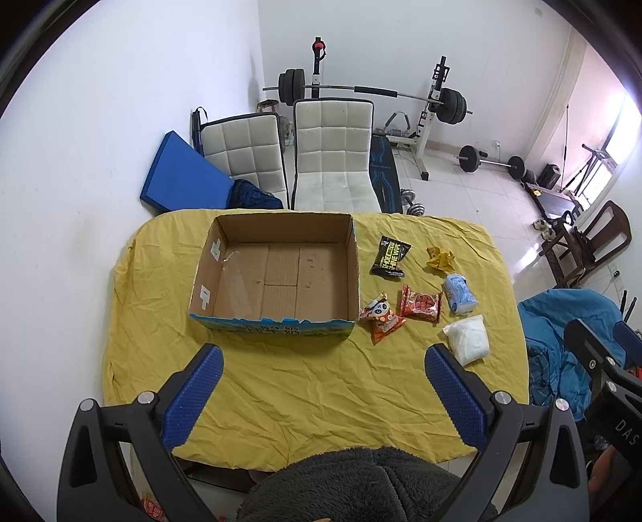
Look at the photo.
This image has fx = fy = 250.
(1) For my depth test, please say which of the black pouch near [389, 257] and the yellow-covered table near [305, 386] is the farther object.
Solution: Checking the black pouch near [389, 257] against the yellow-covered table near [305, 386], the farther from the camera turns out to be the black pouch.
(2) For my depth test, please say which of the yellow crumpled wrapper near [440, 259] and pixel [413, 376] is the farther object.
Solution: Checking the yellow crumpled wrapper near [440, 259] against pixel [413, 376], the farther from the camera turns out to be the yellow crumpled wrapper near [440, 259].
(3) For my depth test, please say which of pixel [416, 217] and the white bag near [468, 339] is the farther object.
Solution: Checking pixel [416, 217] against the white bag near [468, 339], the farther from the camera turns out to be pixel [416, 217].
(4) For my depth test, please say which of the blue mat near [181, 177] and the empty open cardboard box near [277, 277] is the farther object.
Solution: Checking the blue mat near [181, 177] against the empty open cardboard box near [277, 277], the farther from the camera turns out to be the blue mat.
